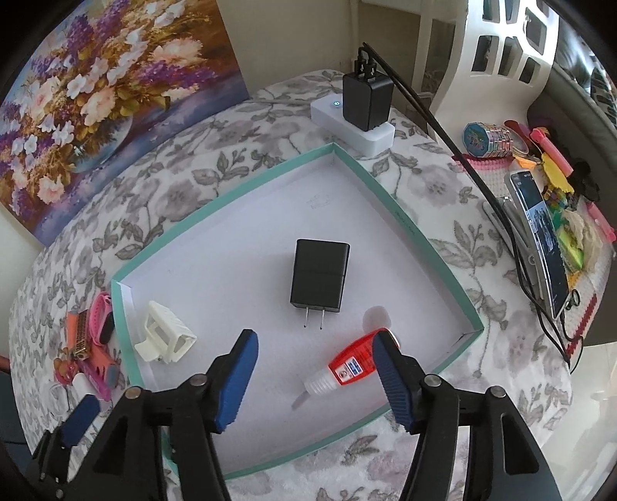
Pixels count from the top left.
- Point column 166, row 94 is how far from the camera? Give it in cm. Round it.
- 25 cm
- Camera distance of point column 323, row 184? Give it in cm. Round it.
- 24 cm
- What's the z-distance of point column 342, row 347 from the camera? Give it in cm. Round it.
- 18 cm
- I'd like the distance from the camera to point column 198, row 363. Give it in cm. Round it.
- 19 cm
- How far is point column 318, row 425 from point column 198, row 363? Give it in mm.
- 119 mm
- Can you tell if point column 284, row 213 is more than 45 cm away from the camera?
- no
